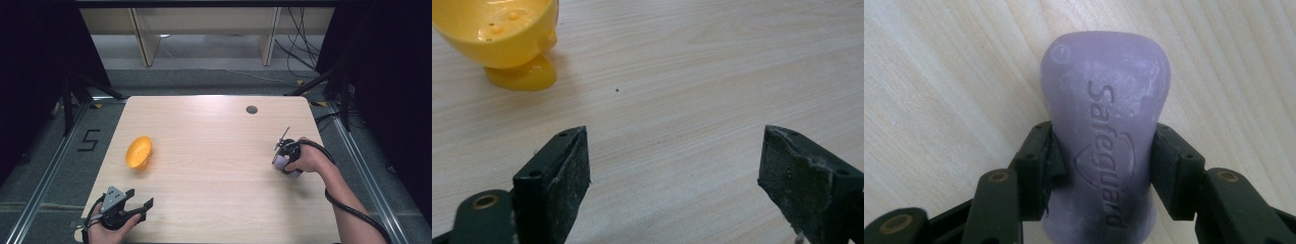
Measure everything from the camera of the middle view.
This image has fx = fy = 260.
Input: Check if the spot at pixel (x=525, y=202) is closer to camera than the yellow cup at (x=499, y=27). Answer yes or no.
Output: yes
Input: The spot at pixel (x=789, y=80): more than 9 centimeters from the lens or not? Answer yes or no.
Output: yes
